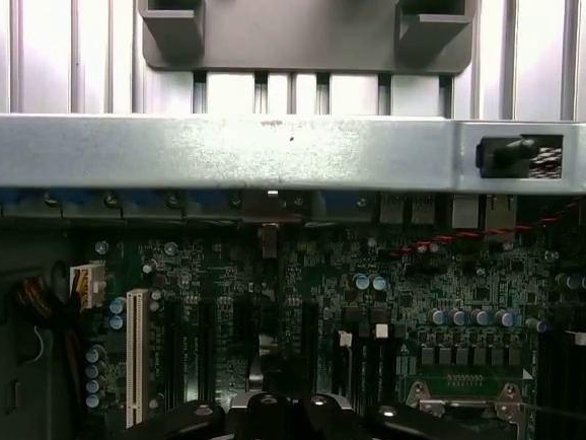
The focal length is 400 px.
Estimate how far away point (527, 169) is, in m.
0.090
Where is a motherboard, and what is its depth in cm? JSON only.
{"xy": [422, 313], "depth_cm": 23.9}
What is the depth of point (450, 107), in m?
0.257
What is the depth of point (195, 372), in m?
0.241
